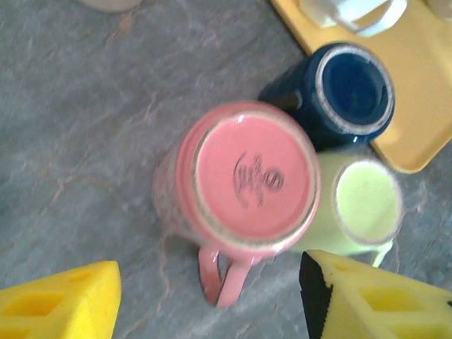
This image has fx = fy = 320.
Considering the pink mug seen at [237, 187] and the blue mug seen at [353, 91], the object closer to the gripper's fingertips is the pink mug.
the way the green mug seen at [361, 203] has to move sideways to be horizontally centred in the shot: left.
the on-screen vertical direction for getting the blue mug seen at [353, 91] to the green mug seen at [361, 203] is down
